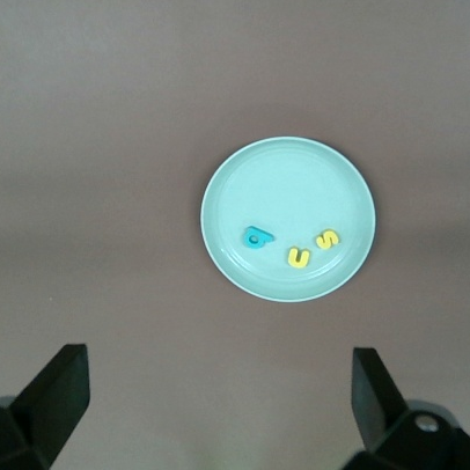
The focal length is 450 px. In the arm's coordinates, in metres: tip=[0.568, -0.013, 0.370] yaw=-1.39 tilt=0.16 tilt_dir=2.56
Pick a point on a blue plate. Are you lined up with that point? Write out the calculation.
Blue plate: pixel (286, 192)
Spot straight below the gripper: (276, 172)
Error right in the image ≈ 0.012 m
Error up in the image ≈ -0.024 m
Image right, in the arm's axes = (cos(yaw), sin(yaw)) = (cos(-1.39), sin(-1.39)) = (0.180, -0.984)
Image up, in the arm's axes = (-sin(yaw), cos(yaw)) = (0.984, 0.180)
Move = error right × image right + error up × image up = 0.012 × (0.180, -0.984) + (-0.024) × (0.984, 0.180) = (-0.021, -0.016) m
New position = tip + move = (0.568, -0.013) + (-0.021, -0.016) = (0.547, -0.029) m
Length of the move = √((-0.021)² + (-0.016)²) = 0.026 m
Lined up (within 0.02 m)? 0.026 ≥ 0.02, so no
